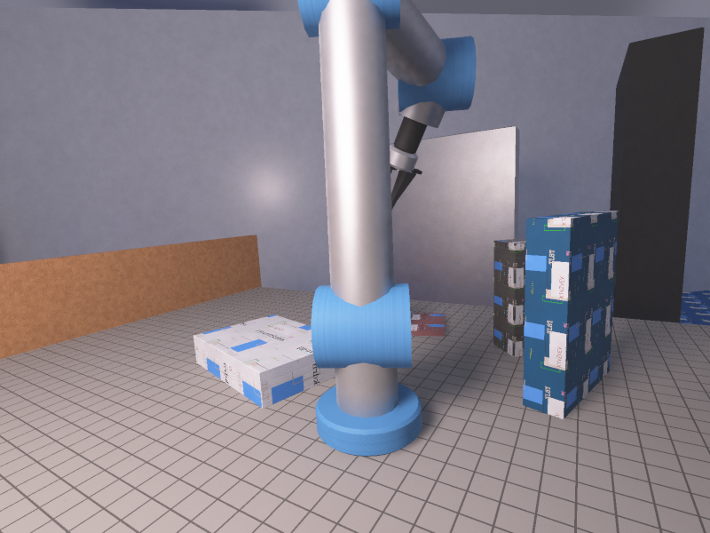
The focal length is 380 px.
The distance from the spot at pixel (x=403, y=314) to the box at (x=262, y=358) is 29.0 cm.
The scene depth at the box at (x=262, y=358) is 62.0 cm.
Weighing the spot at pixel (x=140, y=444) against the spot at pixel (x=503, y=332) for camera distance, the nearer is the spot at pixel (x=140, y=444).
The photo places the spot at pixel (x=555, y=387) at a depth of 50.8 cm.
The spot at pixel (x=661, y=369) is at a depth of 63.5 cm.
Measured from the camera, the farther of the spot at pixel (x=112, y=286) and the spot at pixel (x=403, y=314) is the spot at pixel (x=112, y=286).
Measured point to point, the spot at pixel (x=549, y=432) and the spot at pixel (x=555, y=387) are 5.9 cm apart.
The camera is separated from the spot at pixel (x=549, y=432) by 48.1 cm.
